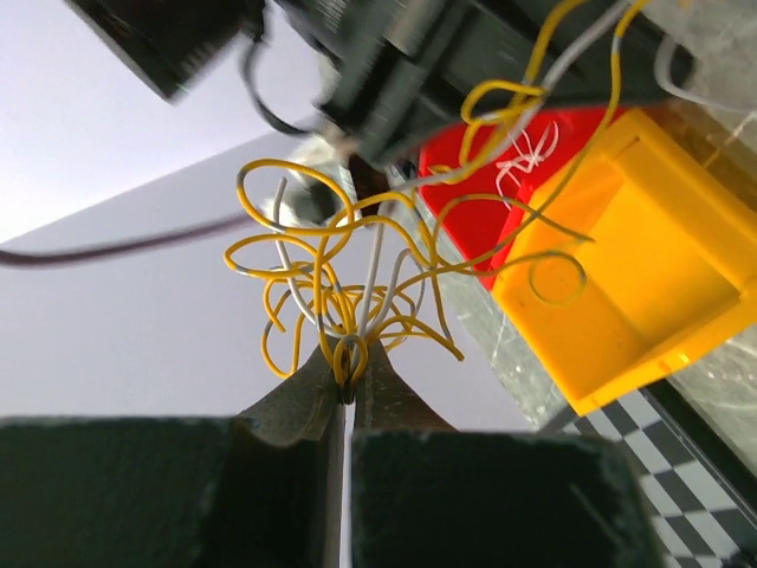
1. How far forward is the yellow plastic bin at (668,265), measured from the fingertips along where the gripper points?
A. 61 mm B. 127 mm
B. 127 mm
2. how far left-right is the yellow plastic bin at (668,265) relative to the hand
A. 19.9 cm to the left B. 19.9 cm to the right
B. 19.9 cm to the right
